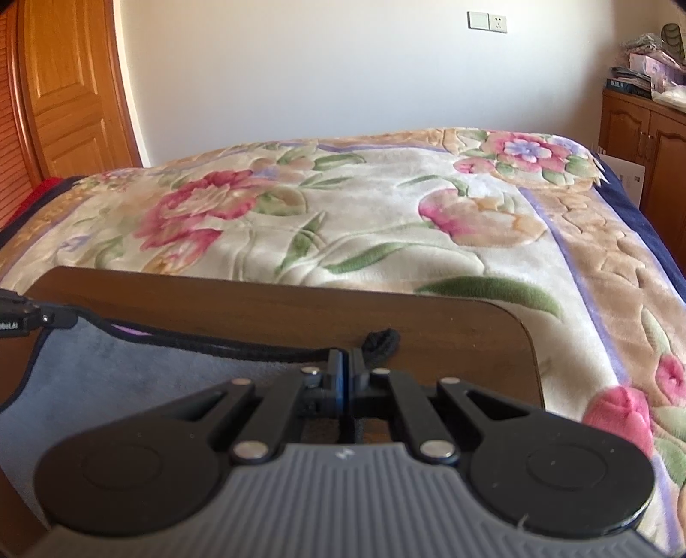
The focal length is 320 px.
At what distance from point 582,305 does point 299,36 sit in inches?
56.35

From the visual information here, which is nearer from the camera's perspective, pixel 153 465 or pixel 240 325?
pixel 153 465

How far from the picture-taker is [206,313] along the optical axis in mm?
248

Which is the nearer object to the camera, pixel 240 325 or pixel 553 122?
pixel 240 325

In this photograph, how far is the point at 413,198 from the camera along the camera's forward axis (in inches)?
16.01

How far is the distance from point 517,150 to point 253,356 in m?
0.599

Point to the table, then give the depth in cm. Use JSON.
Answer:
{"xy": [471, 338], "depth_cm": 20.4}

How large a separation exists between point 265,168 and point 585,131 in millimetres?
1396

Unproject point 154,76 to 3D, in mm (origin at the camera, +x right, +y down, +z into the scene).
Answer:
(-1049, -1131, 1224)

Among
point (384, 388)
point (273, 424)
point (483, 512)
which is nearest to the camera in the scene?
point (483, 512)

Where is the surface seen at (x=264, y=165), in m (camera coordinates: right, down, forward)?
(-0.164, -0.234, 0.590)

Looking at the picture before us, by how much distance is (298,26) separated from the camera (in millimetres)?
1029

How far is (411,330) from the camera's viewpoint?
8.47 inches

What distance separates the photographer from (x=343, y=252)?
0.318 m

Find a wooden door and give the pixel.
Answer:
(72,86)

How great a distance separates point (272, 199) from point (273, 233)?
0.115 meters

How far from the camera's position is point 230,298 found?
26.1 cm

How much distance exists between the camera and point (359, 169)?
1.690ft

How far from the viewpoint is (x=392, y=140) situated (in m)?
0.594
